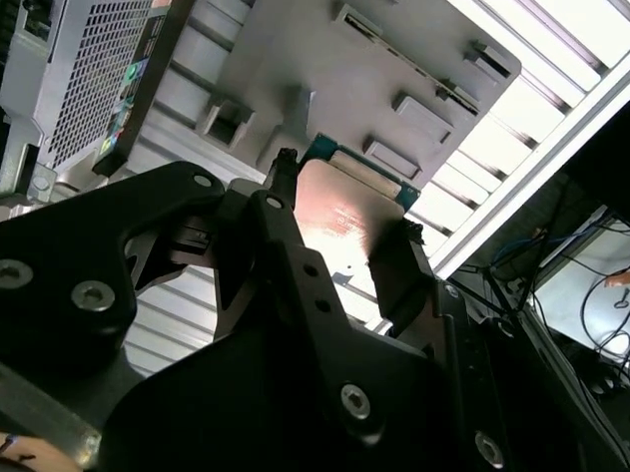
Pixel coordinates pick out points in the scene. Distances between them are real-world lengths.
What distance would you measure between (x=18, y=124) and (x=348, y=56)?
24.2cm

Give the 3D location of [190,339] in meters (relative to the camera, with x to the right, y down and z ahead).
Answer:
(-0.166, 0.138, 0.525)

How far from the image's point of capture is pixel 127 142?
359 mm

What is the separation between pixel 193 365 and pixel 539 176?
420 millimetres

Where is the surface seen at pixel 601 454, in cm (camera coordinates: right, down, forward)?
(5.9, 4.5, 8.1)

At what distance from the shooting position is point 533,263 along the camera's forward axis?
1256mm

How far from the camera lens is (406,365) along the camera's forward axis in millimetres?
84

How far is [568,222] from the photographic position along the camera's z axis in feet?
4.376

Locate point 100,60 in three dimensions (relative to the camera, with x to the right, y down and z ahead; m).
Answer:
(-0.130, -0.106, 0.236)

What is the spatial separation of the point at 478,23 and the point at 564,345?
173.1 cm

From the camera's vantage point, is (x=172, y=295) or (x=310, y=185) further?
(x=172, y=295)

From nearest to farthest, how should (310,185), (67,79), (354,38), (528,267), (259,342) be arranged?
(259,342) → (310,185) → (67,79) → (354,38) → (528,267)

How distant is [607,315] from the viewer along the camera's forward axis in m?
1.460

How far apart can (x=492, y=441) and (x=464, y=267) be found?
143.6cm

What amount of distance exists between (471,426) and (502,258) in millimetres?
1486

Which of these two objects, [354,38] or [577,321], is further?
[577,321]

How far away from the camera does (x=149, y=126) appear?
0.371 metres

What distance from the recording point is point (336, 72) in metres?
0.339

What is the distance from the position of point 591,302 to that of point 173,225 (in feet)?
5.579

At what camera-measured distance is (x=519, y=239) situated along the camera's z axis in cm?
145.4

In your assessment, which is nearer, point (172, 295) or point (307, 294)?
point (307, 294)

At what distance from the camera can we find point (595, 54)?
13.26 inches

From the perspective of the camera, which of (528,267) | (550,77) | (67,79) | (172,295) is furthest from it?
(528,267)
